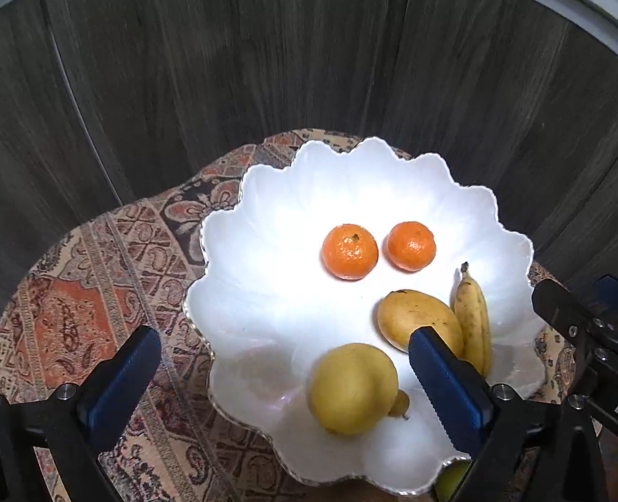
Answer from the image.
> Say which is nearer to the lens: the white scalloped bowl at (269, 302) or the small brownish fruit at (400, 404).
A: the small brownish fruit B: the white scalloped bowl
A
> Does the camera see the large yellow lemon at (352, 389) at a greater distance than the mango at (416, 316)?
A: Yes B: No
B
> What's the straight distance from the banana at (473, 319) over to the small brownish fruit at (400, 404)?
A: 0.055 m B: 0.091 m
B
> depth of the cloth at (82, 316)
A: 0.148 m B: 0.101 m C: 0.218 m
C
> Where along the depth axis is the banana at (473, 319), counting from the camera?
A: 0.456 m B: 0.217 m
B
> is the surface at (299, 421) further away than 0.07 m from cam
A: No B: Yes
B
